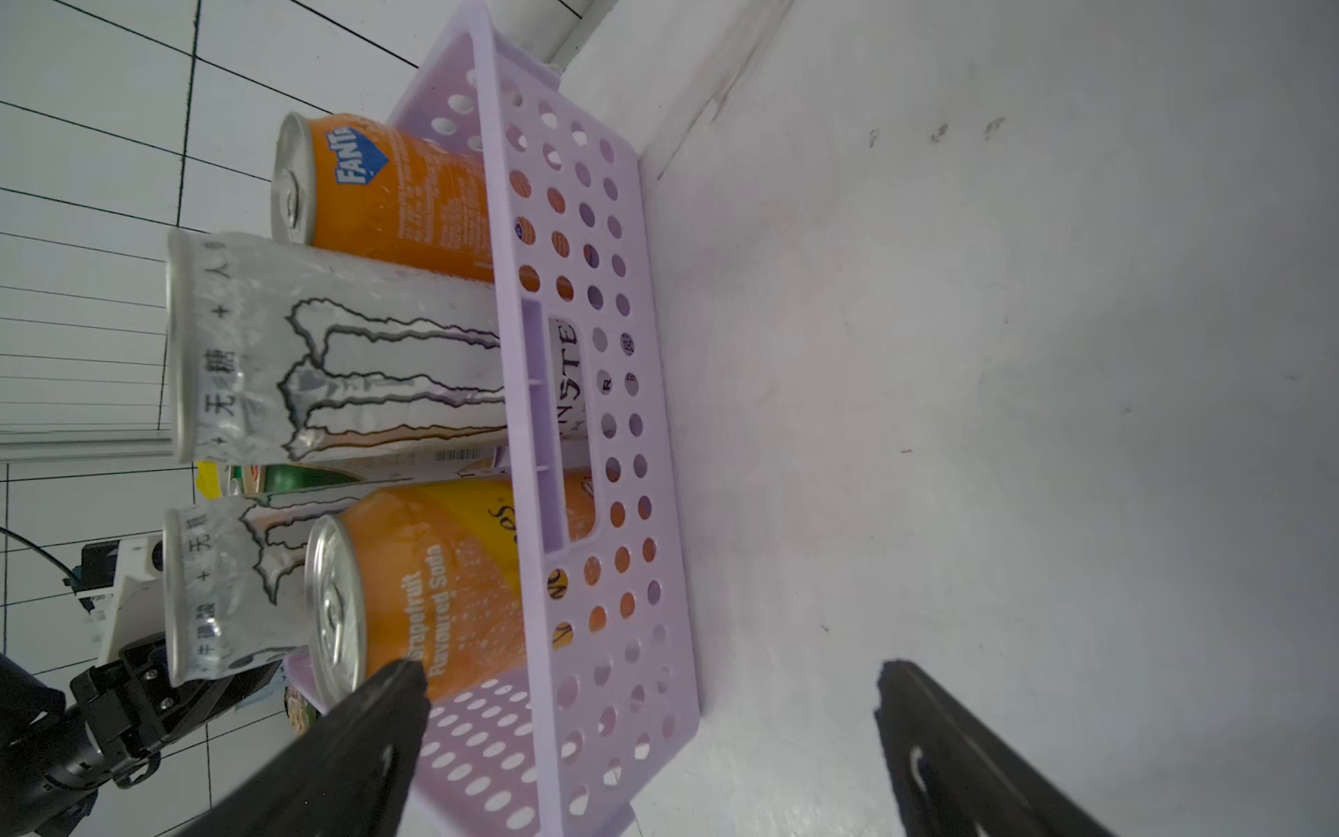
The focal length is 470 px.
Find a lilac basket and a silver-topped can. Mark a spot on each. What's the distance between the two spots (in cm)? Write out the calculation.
Lilac basket: pixel (555, 754), depth ≈ 13.2 cm
Silver-topped can: pixel (332, 356), depth ≈ 12.8 cm
Difference across the image ≈ 12.0 cm
Depth difference = 13.2 - 12.8 = 0.4 cm
Distance = sqrt(difference across the image^2 + depth difference^2) = sqrt(12.0^2 + 0.4^2) = 12.0 cm
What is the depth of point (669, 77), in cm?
20.3
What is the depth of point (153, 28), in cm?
25.0
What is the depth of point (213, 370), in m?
0.114
